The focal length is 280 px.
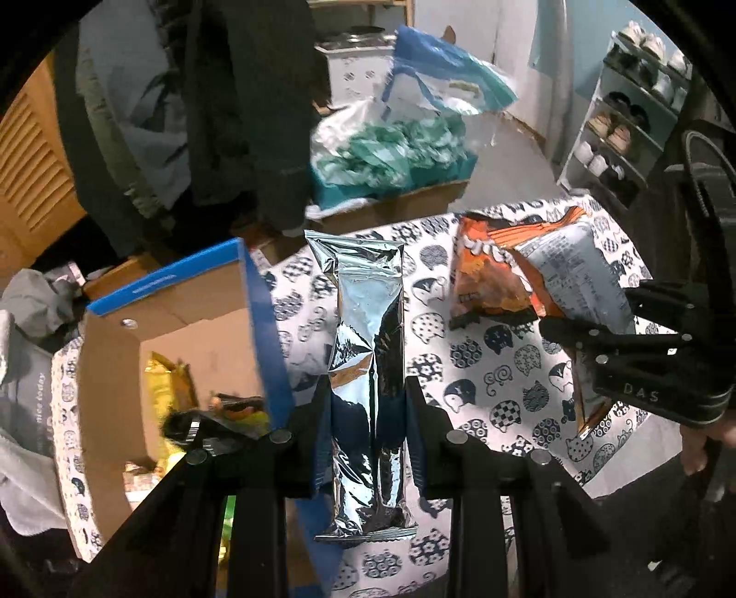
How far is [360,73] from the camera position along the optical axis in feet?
1.657

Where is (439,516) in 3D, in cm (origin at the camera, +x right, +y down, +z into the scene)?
(7.0, 19.6, 20.9)

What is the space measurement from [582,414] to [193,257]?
1.133 feet

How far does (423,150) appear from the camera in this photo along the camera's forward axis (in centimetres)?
43.3

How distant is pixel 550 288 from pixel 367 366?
0.128 m

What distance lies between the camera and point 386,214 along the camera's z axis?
1.738 ft

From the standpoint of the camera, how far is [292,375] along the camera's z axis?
292mm

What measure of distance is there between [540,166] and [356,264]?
1514 mm

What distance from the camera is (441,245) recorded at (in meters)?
0.365

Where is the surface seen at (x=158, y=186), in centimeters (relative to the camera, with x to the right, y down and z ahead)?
(-38.9, -23.3, 38.4)

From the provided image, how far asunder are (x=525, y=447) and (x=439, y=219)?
313 mm

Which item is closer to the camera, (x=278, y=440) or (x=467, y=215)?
(x=278, y=440)

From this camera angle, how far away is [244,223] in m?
0.712

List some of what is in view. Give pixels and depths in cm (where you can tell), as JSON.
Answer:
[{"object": "shoe rack", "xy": [630, 115]}, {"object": "chip bag", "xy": [575, 272], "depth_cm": 13.4}, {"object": "blue cardboard box", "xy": [258, 295]}, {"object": "gold packet", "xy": [168, 382], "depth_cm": 22.5}, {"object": "long silver foil snack pack", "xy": [368, 350], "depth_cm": 10.7}]

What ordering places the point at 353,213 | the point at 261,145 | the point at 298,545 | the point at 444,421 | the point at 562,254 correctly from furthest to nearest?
the point at 353,213
the point at 261,145
the point at 298,545
the point at 562,254
the point at 444,421

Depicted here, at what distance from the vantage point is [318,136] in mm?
471

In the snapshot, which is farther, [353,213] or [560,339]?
[353,213]

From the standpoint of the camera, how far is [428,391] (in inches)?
11.09
